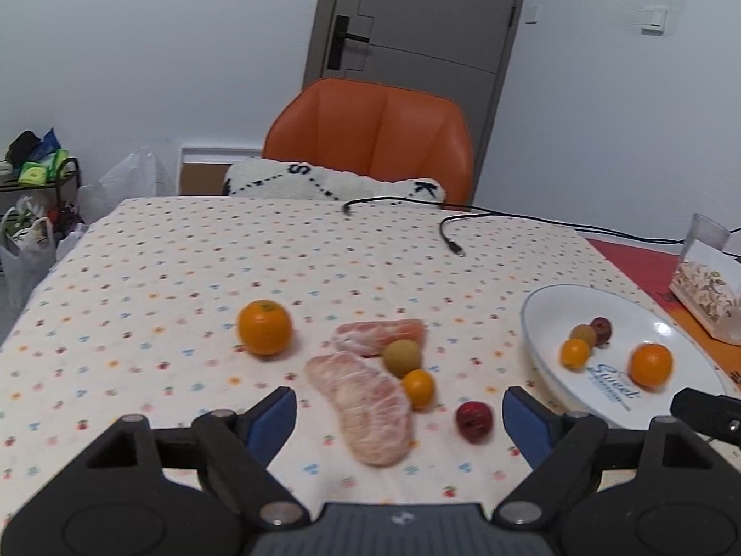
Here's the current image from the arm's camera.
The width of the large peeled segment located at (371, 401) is 4.1 cm.
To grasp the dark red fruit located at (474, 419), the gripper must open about 2.2 cm.
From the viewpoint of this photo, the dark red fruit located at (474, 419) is 23.4 cm away.
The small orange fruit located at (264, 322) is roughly 3.7 cm across.
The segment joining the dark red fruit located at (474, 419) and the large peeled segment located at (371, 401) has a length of 6.3 cm.
